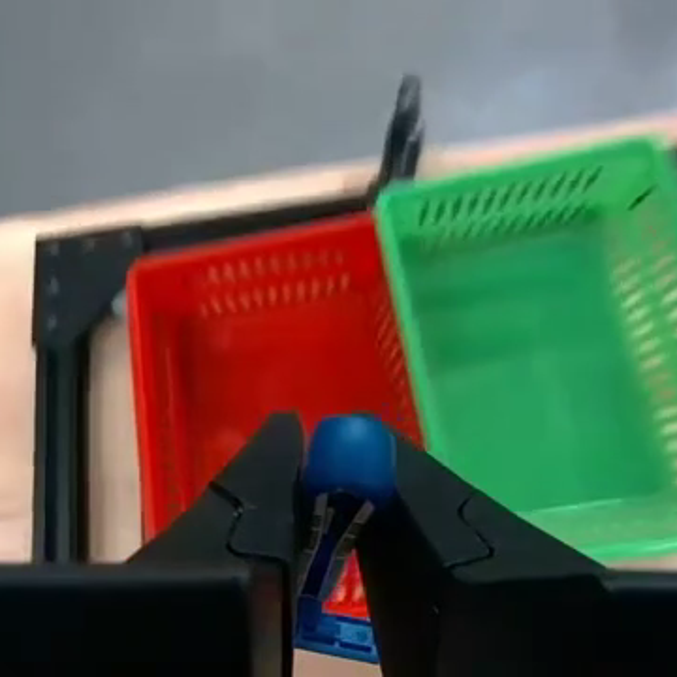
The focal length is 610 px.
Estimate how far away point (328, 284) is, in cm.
29.1
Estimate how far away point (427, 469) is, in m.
0.081
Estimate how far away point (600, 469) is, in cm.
25.9
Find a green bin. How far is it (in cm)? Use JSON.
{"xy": [585, 386], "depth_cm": 26.8}
